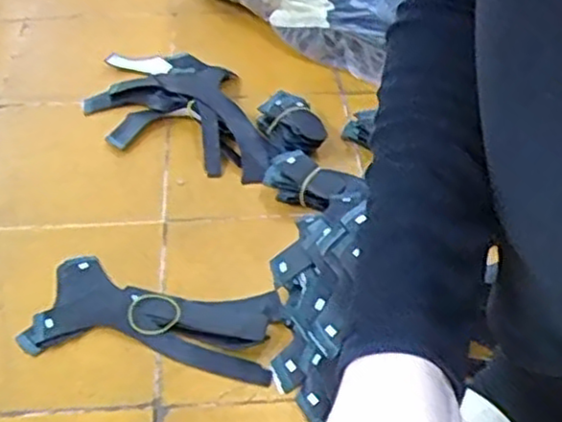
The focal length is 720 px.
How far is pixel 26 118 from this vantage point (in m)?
0.811

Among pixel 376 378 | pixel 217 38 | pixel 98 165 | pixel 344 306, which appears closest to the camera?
pixel 376 378

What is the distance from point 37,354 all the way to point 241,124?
0.320 metres

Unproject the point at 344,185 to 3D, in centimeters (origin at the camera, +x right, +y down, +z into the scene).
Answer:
(5.8, -2.3, 65.6)

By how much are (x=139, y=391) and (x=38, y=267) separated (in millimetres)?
170

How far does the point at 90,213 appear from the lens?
701 mm

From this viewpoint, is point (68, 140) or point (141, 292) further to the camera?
point (68, 140)

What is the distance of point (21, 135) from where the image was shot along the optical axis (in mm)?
790

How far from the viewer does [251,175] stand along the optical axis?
2.357 ft

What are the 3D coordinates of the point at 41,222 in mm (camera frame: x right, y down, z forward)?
(-230, 12, 687)

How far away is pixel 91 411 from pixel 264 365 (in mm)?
136

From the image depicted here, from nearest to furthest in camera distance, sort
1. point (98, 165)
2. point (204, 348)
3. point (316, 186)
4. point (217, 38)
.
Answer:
1. point (204, 348)
2. point (316, 186)
3. point (98, 165)
4. point (217, 38)

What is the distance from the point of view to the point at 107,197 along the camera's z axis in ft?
2.358

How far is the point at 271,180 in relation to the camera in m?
0.702

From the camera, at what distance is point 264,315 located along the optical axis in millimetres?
604

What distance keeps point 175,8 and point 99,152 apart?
30.5cm

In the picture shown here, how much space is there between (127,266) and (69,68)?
0.329m

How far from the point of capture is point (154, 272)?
0.637 metres

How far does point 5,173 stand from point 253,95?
0.939 feet

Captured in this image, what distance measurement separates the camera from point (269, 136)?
0.773m

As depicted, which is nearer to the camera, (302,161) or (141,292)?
(141,292)

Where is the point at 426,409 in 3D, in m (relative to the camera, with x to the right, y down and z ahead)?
(0.051, 0.069, 0.255)

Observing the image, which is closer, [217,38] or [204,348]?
[204,348]
